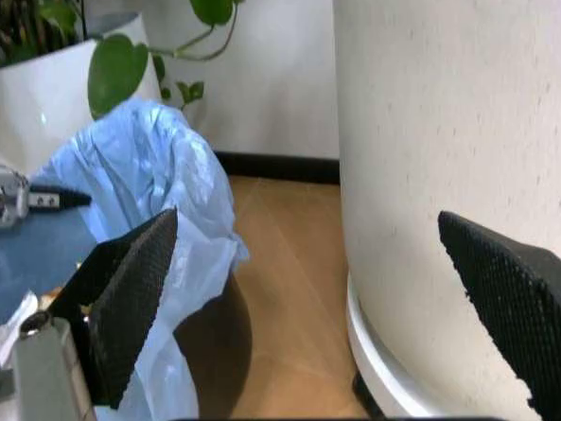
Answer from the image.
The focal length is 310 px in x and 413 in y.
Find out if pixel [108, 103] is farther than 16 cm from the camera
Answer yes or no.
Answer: Yes
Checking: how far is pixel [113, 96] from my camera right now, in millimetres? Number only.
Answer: 358
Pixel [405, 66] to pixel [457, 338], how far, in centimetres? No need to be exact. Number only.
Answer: 18
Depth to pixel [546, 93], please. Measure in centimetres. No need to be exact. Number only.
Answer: 17
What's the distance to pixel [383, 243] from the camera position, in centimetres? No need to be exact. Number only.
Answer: 30
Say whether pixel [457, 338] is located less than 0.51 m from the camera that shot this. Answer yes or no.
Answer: Yes
